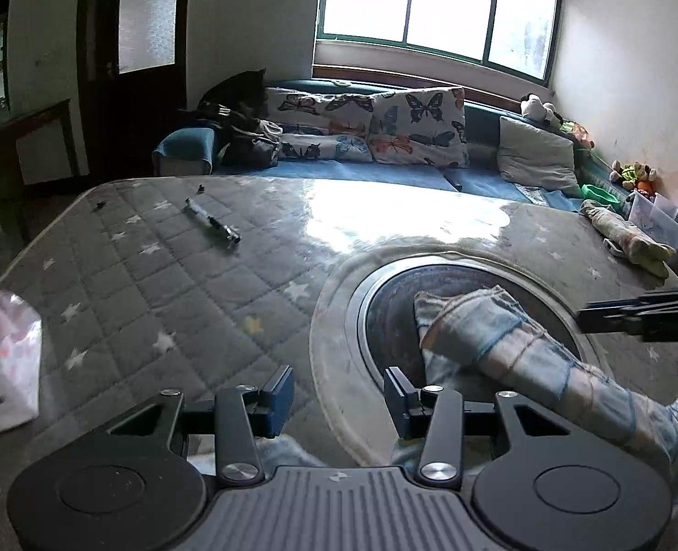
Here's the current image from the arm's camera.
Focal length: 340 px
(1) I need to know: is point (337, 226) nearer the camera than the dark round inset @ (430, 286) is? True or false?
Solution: False.
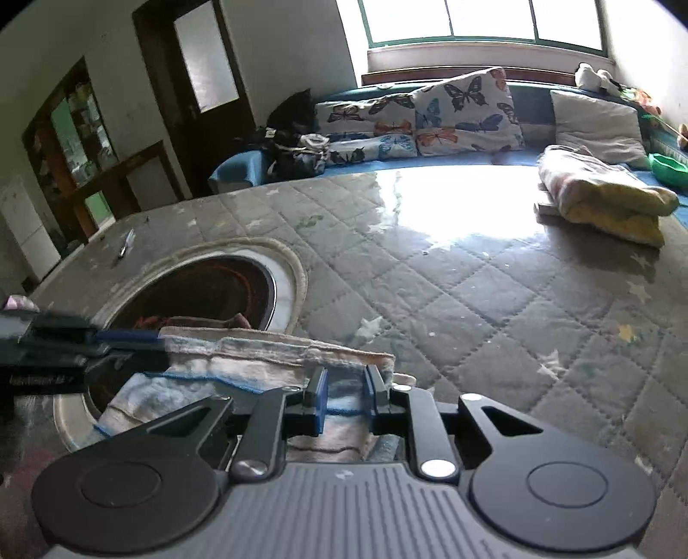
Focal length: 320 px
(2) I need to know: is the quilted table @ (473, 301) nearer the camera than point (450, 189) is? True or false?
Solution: True.
